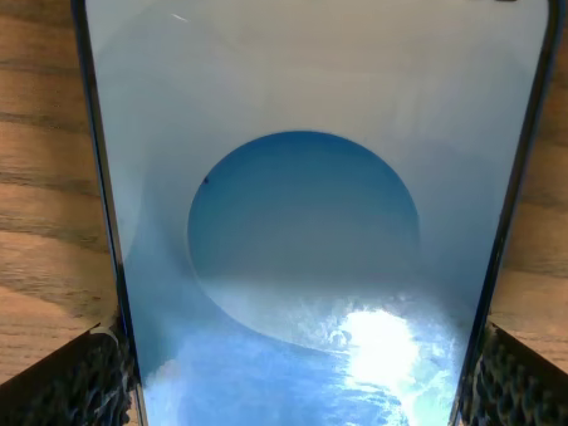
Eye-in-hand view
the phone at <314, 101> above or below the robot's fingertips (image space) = above
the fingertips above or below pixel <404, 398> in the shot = above
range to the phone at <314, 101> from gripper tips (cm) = 5.7
